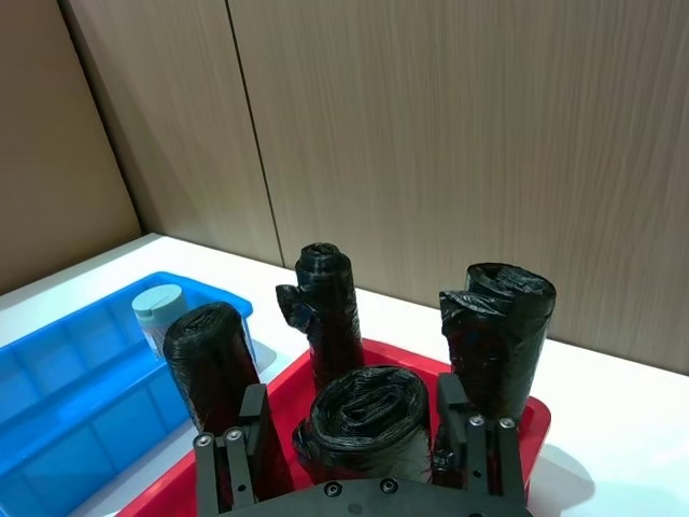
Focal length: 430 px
Quick one: the black roll at (366,415) nearer the lens than the spot at (42,464)? Yes or no?
yes
Camera distance of the spot at (352,395)?
The spot at (352,395) sits about 16.6 centimetres away.
From where the camera stands, is the spot at (576,461) or the spot at (244,38) closer?
The spot at (576,461) is the nearer one.
Find the depth of the spot at (548,448).
It's roughly 31.6 centimetres from the lens.
Tell me the distance between the black roll at (366,415) and the spot at (634,247).
Close to 30.5 centimetres.
Depth-wise, which is further back, the spot at (634,247) or the spot at (533,484)?
That would be the spot at (634,247).
